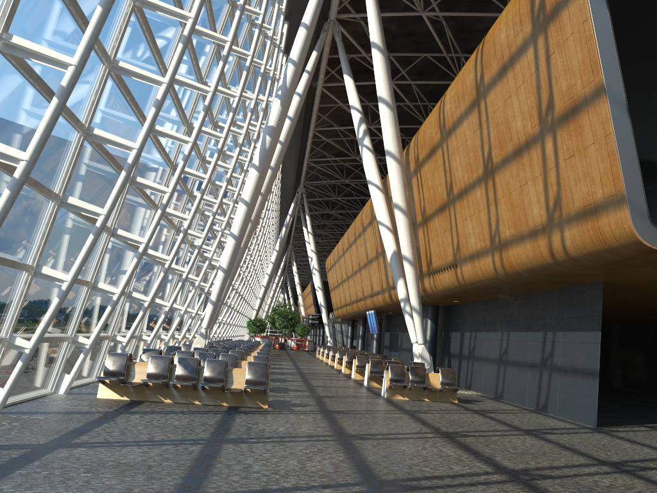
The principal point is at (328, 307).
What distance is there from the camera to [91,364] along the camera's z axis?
13044 millimetres

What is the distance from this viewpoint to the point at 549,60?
30.7 ft

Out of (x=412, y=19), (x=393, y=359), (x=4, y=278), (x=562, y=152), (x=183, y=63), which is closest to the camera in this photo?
(x=4, y=278)

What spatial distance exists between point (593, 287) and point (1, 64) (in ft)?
37.0

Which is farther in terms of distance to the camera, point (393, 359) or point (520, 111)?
point (393, 359)

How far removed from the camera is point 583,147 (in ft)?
29.1

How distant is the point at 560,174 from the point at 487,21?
2252 centimetres

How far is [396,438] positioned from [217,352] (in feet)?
31.2

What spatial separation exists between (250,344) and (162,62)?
16.8 metres

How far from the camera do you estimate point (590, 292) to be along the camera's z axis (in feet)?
40.3

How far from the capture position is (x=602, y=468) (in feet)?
24.4

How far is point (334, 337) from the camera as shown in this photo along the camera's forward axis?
61.4 m

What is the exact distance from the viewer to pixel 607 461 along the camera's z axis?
801 centimetres

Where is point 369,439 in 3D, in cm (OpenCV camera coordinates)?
(61, 195, 840)

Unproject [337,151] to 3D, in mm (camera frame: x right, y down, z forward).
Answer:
(786, -13238, 47788)

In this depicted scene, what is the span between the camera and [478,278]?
14.4 meters

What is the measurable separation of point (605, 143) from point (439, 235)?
8.38 meters

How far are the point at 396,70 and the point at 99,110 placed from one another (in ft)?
90.8

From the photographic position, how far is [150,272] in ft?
51.1

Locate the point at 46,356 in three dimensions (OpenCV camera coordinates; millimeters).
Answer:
(-5098, 879, 10227)

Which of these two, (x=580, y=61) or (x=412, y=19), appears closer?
(x=580, y=61)

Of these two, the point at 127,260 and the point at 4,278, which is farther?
the point at 127,260

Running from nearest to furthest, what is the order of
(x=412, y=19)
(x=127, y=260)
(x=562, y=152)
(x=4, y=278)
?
(x=4, y=278)
(x=562, y=152)
(x=127, y=260)
(x=412, y=19)
